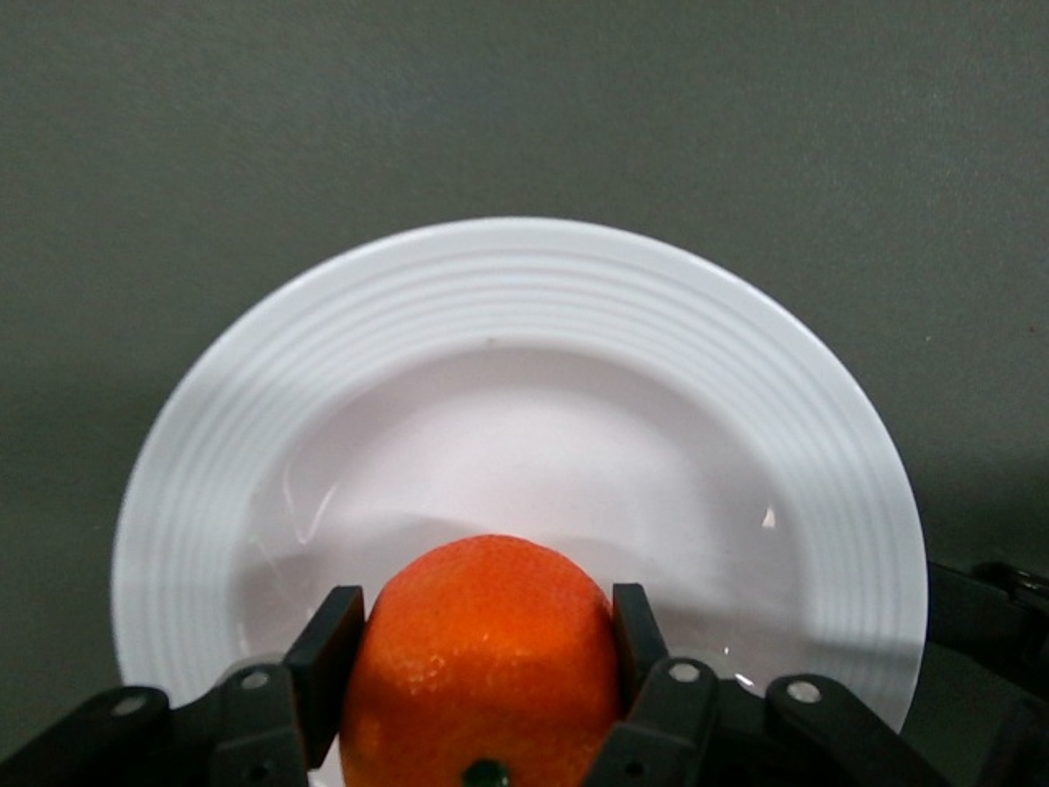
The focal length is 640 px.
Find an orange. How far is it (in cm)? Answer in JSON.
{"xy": [482, 676], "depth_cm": 11.6}
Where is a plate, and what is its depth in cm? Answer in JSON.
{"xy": [574, 386], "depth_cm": 17.5}
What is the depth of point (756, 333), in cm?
15.8
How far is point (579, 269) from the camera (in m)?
0.156
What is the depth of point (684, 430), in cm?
17.4
